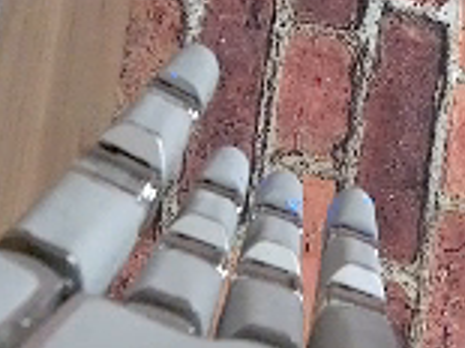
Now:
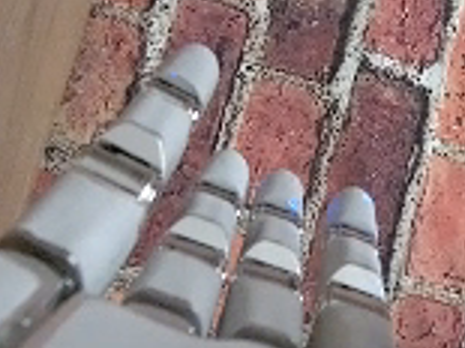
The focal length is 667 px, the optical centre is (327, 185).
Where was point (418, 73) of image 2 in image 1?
[436, 10]
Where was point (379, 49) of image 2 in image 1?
out of view
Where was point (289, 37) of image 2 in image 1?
out of view
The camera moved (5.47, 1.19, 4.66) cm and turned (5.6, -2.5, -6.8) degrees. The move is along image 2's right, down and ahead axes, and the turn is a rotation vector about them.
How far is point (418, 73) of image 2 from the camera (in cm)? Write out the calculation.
In image 1: (436, 10)
Lens distortion: small, but non-square pixels can throw off triangulation
Estimated depth: about 48.6 cm
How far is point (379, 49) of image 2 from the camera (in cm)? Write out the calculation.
In image 1: out of view, so can't triangulate
Estimated depth: about 48.3 cm
